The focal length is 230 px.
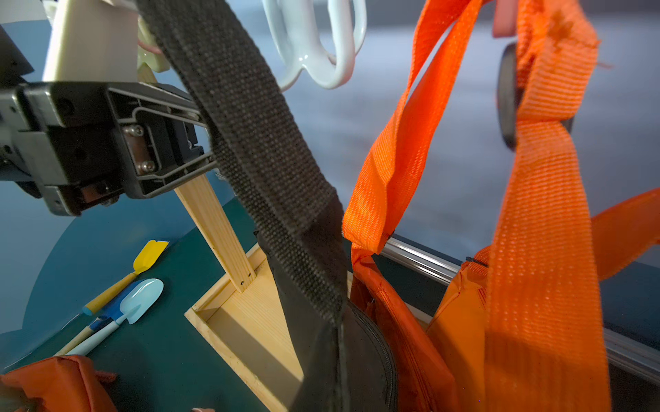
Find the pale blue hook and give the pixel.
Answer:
(314, 54)

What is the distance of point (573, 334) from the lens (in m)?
0.082

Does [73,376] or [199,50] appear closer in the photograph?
[199,50]

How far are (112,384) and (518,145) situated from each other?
67.1 centimetres

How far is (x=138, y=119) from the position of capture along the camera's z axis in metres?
0.138

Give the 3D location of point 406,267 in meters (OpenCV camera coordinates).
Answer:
(0.162, 0.143, 0.488)

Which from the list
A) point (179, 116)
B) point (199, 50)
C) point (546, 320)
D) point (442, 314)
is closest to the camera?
point (199, 50)

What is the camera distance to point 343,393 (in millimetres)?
58

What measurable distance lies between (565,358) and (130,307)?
721mm

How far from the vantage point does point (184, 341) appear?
46.8 centimetres

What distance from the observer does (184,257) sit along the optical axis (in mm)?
634

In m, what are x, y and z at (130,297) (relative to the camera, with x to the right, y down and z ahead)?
(-0.467, 0.223, 0.540)

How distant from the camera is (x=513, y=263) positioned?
83 millimetres

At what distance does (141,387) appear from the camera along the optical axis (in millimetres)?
417

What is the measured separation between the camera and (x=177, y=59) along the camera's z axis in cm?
5.8

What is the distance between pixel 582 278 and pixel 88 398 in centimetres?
57.8

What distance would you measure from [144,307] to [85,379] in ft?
0.559

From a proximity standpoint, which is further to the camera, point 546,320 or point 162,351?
point 162,351
